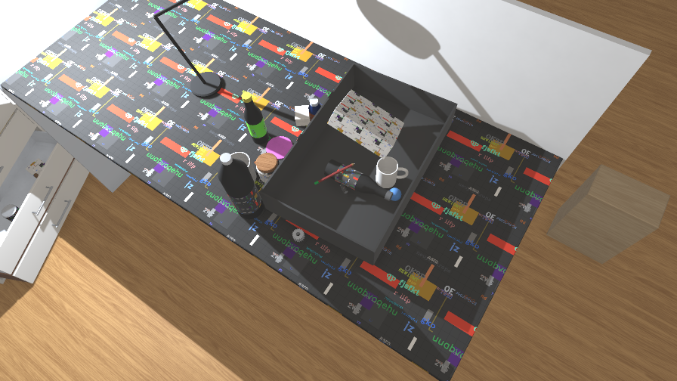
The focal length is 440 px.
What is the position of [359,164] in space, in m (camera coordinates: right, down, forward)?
(0.072, -0.090, 1.505)

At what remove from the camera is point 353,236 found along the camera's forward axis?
4.537ft

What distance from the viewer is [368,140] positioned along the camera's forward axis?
4.524 feet

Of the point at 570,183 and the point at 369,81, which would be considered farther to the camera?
the point at 570,183

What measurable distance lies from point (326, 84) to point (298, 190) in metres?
0.470

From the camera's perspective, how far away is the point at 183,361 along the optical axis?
2107 millimetres

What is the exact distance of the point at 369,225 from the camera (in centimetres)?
139.8

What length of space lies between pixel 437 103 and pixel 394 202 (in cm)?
38.3

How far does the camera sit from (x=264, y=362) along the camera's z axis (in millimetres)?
2091

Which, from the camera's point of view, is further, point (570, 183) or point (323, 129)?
point (570, 183)

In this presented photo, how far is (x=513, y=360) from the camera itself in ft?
6.733

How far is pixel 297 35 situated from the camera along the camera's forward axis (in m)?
1.810

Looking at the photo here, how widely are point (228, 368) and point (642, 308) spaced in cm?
203.7

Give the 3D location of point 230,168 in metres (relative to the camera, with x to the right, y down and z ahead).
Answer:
(-0.294, -0.061, 1.192)

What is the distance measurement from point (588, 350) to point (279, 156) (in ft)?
5.653

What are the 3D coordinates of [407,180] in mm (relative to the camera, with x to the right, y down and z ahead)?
(233, -34, 1469)

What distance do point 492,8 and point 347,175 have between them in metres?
0.632

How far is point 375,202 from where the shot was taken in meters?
1.434

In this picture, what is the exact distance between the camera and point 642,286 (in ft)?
7.180

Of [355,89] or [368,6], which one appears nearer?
[368,6]

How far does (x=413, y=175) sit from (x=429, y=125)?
217mm

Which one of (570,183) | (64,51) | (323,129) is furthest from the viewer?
(570,183)

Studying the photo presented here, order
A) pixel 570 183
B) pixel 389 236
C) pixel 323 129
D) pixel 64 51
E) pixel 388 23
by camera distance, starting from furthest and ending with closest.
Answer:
pixel 570 183, pixel 64 51, pixel 323 129, pixel 388 23, pixel 389 236
